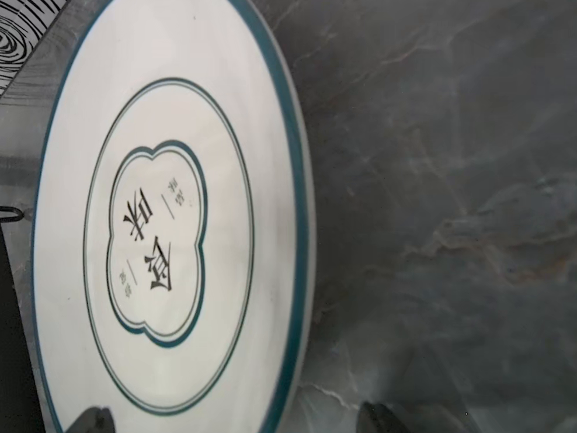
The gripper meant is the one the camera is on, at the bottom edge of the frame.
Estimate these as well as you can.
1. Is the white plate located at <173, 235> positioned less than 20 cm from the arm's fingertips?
yes
